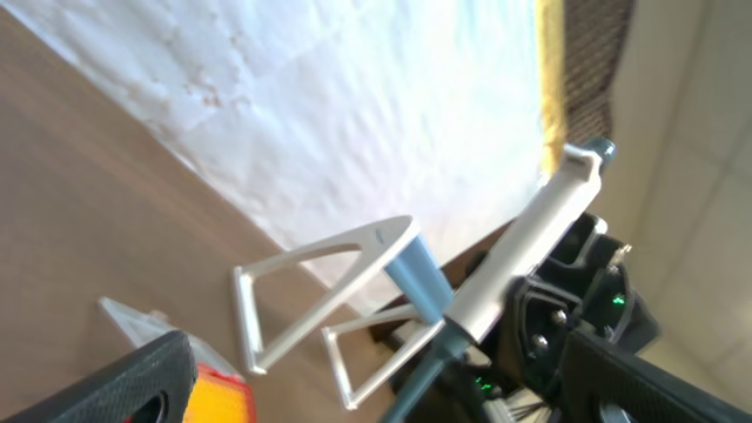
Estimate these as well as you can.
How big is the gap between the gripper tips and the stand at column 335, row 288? 0.402m
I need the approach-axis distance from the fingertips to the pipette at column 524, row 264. 0.127m
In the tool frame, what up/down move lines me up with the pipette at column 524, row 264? Down 0.056m
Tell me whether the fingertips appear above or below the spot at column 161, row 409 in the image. Above
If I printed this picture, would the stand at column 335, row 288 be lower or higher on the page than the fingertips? Higher
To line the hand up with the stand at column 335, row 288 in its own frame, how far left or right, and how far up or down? Left 0.063m, down 0.232m
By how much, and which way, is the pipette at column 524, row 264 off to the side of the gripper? Right 0.086m
